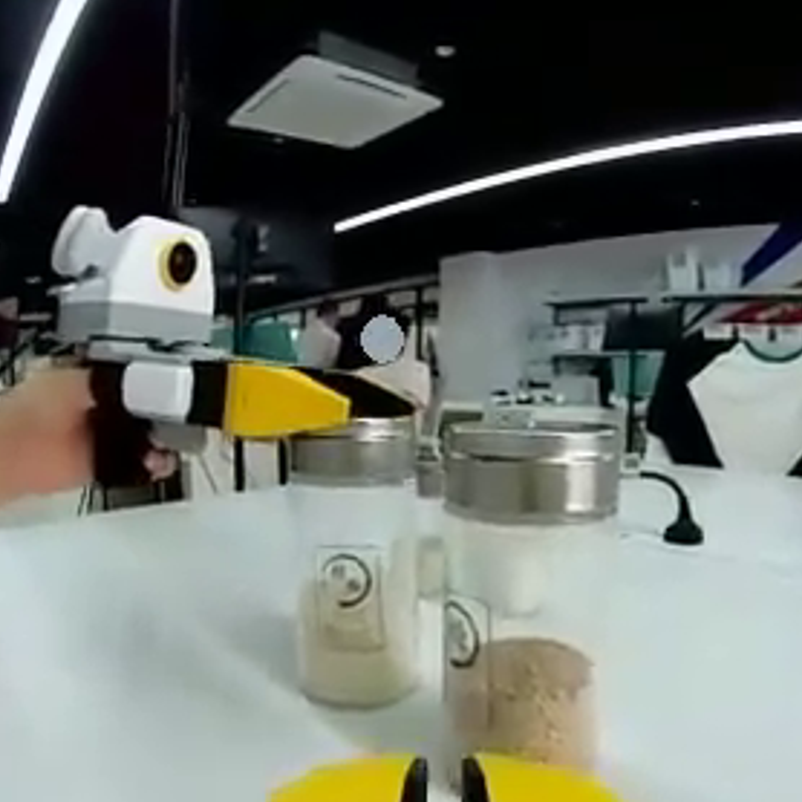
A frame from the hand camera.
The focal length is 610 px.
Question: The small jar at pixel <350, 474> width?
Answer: Roughly 4.4 cm.

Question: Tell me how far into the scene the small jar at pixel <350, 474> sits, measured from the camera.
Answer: The camera is 21.5 cm from the small jar at pixel <350, 474>.

